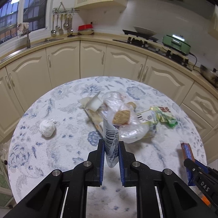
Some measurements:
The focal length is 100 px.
**Of the spot at (x=161, y=165) and the spot at (x=43, y=58), is the latter farther from the camera?
1) Yes
2) No**
1

**How much distance separates the camera from the green appliance at pixel (x=176, y=42)?
1) 0.536 meters
2) 0.148 meters
3) 0.349 meters
4) 0.227 meters**
1

**Compute the depth of the spot at (x=173, y=93) in camera coordinates.
1) 0.378 meters
2) 0.713 meters
3) 1.345 meters**
2

